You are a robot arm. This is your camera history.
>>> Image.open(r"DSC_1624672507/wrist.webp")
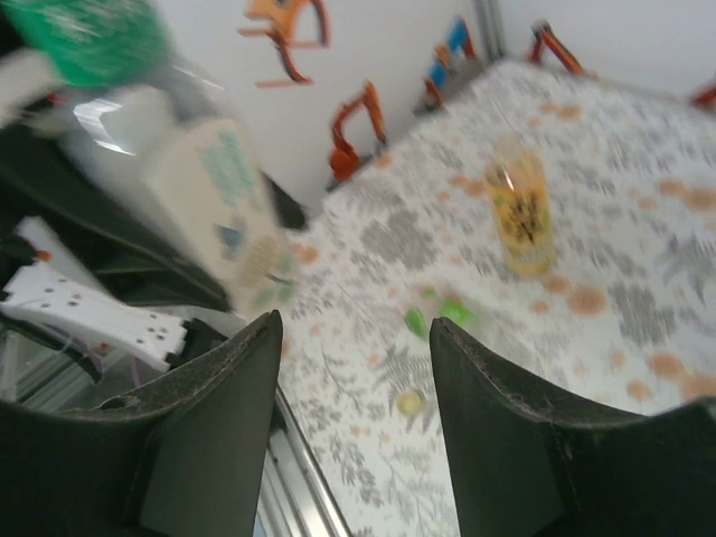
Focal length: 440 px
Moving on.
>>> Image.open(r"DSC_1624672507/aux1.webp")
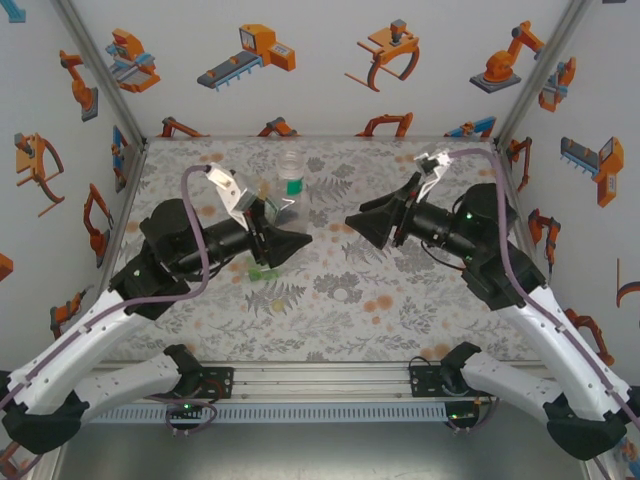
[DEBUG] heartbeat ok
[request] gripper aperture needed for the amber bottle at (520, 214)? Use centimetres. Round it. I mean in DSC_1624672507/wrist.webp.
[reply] 6 cm
